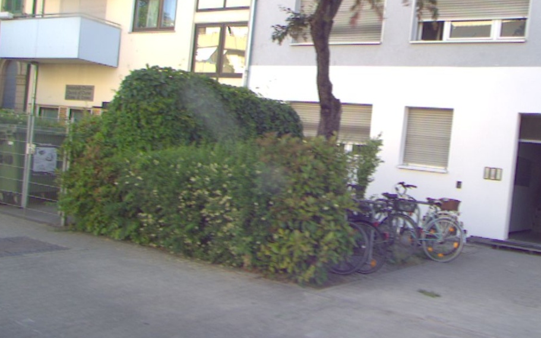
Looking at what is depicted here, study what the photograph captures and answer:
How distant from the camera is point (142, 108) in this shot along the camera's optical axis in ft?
28.6

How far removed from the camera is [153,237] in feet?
26.0

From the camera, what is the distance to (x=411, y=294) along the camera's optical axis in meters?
6.70

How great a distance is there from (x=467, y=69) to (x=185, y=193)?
7936 millimetres

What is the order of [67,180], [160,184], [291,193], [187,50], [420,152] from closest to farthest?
[291,193] → [160,184] → [67,180] → [420,152] → [187,50]

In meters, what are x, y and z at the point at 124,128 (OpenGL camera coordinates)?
(-2.06, 0.56, -8.72)

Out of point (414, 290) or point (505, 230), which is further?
point (505, 230)

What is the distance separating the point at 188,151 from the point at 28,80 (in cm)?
1591

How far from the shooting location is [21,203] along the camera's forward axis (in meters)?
10.2

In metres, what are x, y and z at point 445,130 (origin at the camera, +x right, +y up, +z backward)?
(4.03, 0.85, -13.17)

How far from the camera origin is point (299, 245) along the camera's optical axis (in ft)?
21.0

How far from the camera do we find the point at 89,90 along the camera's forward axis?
2064 centimetres

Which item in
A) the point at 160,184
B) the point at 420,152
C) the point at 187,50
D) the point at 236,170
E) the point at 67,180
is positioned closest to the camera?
the point at 236,170

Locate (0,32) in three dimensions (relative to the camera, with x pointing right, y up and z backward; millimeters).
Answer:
(-8955, 4359, -21002)

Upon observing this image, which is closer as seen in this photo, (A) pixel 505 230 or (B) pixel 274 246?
(B) pixel 274 246

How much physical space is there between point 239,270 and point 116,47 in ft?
46.5

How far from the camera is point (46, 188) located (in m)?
10.8

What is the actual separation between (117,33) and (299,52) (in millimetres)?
7109

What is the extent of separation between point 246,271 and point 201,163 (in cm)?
150

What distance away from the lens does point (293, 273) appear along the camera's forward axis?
6.76 m

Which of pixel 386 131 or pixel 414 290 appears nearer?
pixel 414 290

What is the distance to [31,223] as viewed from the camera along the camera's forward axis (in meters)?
9.28

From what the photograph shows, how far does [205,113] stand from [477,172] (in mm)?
6363
